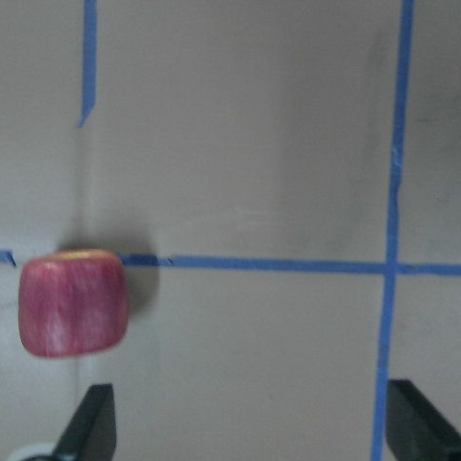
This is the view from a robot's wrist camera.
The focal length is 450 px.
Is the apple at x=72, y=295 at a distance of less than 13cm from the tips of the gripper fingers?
No.

